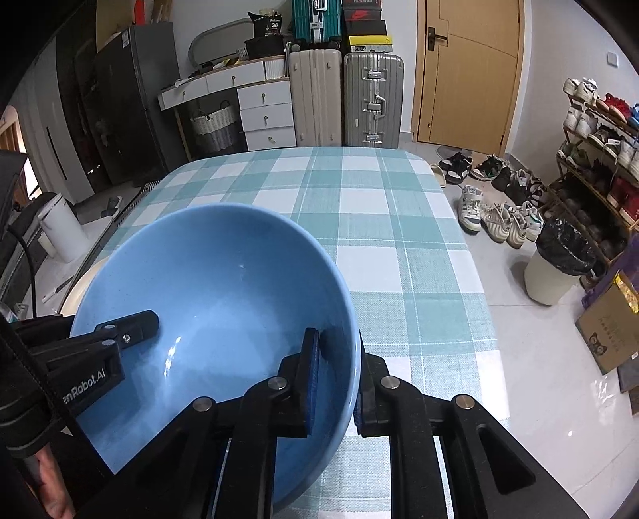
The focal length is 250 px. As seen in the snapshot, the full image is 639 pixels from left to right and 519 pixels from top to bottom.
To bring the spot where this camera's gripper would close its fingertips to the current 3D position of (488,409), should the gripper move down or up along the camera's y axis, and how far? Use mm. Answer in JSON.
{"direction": "down", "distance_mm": 92}

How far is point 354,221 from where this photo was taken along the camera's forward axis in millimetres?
352

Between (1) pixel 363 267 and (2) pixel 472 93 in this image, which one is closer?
(1) pixel 363 267

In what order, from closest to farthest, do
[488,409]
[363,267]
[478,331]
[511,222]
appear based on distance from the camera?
1. [488,409]
2. [478,331]
3. [363,267]
4. [511,222]

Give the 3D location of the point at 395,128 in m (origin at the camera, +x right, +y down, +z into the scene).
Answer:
(0.394, -0.904, 1.266)

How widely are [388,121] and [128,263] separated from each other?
4.973 feet

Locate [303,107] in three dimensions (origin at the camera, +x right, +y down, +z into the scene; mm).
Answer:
(-166, -1007, 1211)

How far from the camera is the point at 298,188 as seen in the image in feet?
1.375

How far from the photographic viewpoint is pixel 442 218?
35.6cm

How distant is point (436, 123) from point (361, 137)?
818 millimetres

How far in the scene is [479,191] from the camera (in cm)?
99.6

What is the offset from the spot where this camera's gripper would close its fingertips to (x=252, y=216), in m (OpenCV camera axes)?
(-0.048, -0.072, 0.009)

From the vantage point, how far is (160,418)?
11.3cm

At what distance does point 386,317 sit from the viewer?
0.250 m

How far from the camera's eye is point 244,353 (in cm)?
16.8

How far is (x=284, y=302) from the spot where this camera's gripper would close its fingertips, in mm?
50

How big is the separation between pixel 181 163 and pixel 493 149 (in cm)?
270.8

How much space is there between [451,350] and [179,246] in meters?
0.258

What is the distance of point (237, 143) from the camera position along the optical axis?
58.67 inches

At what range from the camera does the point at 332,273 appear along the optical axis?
4.24 inches

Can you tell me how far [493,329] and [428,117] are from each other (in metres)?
1.979

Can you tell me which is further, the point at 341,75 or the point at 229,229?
the point at 341,75

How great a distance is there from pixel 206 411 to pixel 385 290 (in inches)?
9.27

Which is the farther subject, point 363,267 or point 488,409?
point 363,267

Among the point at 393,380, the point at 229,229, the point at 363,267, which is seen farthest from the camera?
the point at 363,267

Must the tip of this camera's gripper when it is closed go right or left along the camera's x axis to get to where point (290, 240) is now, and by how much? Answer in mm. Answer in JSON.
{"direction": "left", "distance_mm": 23}

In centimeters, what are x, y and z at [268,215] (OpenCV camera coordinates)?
(-3.5, -3.4, 13.1)
